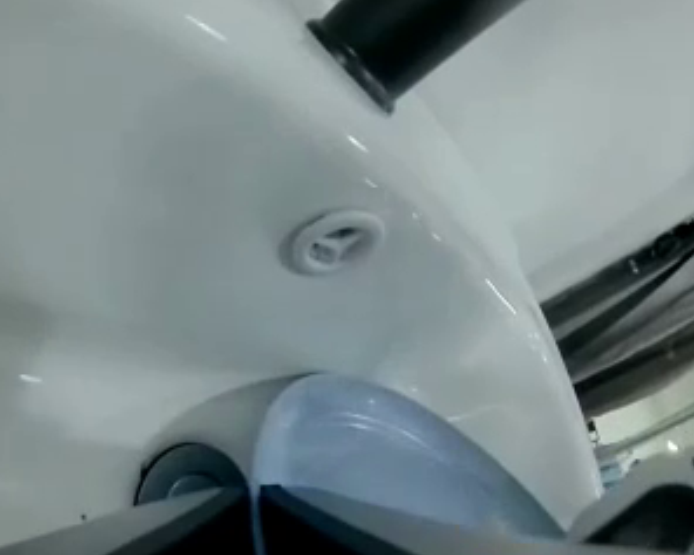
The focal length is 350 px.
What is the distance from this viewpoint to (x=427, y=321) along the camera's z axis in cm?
19.4

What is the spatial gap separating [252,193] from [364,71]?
2.52 inches

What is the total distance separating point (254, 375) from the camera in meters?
0.160

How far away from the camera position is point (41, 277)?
69mm

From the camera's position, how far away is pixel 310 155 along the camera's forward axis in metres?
0.089

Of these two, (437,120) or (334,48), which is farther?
(437,120)

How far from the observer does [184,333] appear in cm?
11.5

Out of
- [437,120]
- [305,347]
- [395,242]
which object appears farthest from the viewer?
[437,120]

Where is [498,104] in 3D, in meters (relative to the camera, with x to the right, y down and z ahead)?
(0.116, -0.127, 0.259)

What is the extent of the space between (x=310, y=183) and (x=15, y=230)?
7.5 centimetres

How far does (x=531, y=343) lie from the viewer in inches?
11.12

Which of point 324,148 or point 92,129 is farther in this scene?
point 324,148

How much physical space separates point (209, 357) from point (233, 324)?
0.022 meters

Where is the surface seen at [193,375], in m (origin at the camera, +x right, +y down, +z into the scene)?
(-0.063, 0.042, 0.135)

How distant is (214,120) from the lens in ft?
0.226

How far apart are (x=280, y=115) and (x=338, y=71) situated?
0.149 feet

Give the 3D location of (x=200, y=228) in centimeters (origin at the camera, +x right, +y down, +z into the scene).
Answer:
(-3.7, -1.4, 8.7)

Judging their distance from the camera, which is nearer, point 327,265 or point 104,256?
point 104,256

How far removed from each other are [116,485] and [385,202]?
137 millimetres

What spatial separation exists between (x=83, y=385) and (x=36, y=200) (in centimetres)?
7.4

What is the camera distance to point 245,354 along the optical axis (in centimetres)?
14.3

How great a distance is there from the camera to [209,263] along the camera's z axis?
0.097 metres

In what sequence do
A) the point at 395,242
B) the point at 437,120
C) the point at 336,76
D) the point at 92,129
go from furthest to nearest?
the point at 437,120, the point at 395,242, the point at 336,76, the point at 92,129
